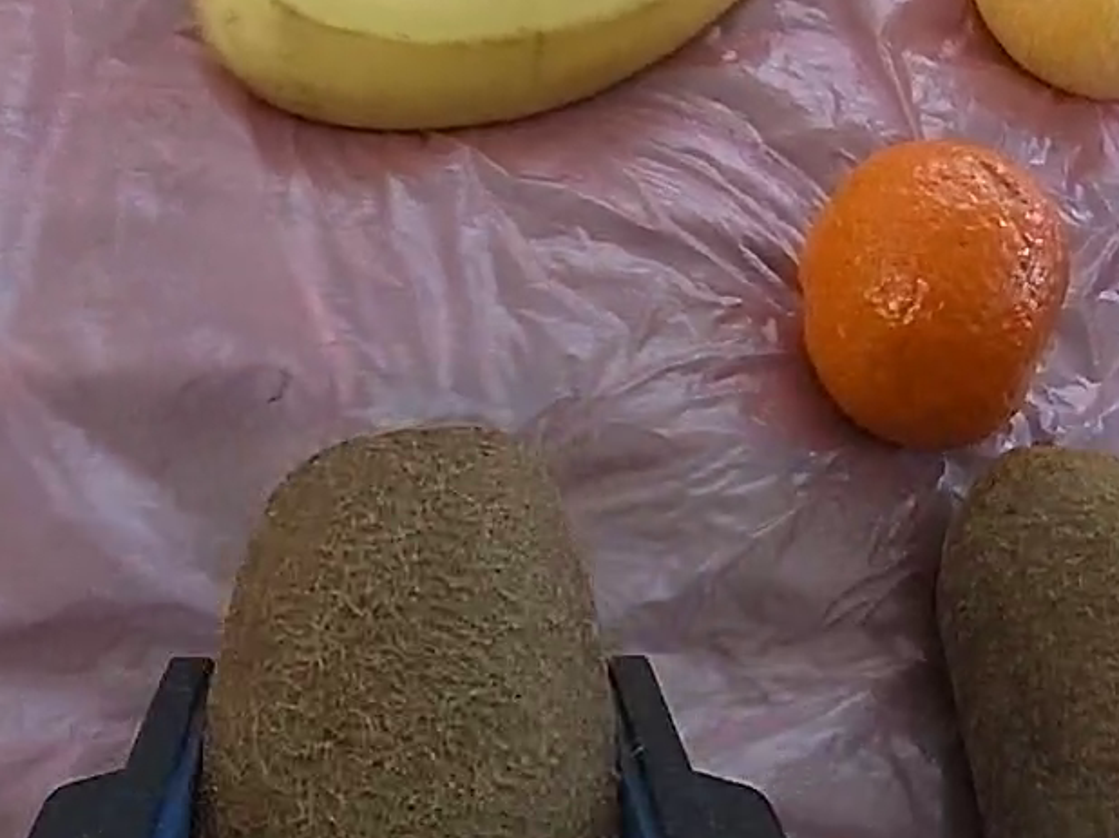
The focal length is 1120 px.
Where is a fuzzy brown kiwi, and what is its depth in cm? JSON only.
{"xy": [406, 837], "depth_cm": 8.7}
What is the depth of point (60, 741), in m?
0.12
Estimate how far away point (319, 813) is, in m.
0.09
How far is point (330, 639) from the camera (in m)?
0.10
